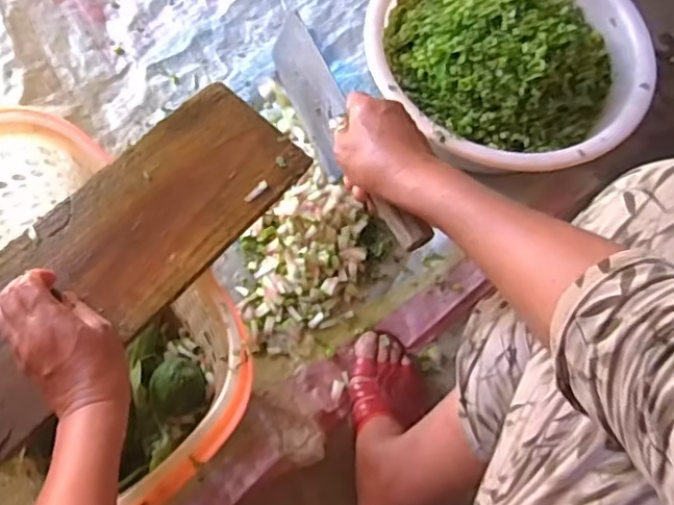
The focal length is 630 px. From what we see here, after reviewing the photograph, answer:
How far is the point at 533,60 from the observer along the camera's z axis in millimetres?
821

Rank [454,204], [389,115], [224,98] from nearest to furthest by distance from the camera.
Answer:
[454,204] → [389,115] → [224,98]

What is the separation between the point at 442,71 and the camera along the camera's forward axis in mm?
823

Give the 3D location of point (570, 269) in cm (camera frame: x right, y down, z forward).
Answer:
(13.3, 1.0, 39.3)

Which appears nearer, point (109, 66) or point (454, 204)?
point (454, 204)

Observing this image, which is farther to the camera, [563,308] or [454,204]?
[454,204]

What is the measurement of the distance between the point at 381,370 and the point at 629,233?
14.91 inches

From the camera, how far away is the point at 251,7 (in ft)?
3.139

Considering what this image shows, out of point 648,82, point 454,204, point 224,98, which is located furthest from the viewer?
point 648,82

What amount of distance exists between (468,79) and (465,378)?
40.5 centimetres

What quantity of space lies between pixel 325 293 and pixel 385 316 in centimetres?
8.4

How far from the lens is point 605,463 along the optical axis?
0.428 meters

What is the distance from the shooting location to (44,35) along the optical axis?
85.7 centimetres

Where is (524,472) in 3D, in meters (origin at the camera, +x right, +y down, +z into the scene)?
(0.124, 0.149, 0.450)

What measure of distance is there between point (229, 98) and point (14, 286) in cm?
28.6

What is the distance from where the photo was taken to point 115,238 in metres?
0.553

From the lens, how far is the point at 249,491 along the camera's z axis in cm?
71.3

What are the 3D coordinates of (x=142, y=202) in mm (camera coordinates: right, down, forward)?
(-184, -47, 568)

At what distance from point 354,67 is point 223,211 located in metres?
0.451

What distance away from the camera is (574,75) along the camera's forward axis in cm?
86.1

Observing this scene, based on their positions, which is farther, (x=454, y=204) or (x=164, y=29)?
(x=164, y=29)

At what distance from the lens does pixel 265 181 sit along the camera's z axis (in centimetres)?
59.5

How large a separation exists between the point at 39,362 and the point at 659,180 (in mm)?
462
